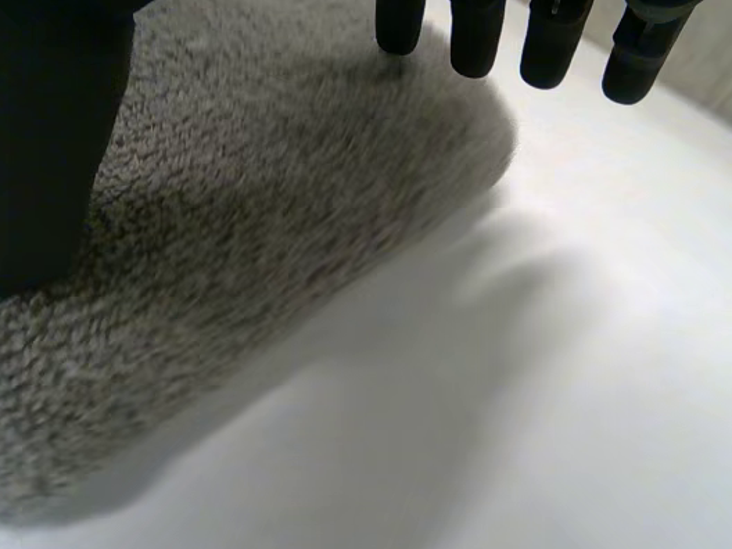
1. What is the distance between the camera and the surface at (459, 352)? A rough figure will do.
Roughly 171 mm
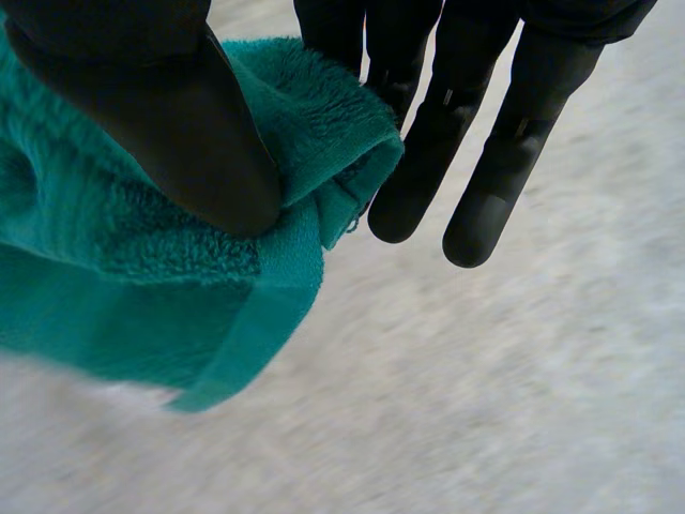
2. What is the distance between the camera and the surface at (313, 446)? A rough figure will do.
Roughly 561 mm
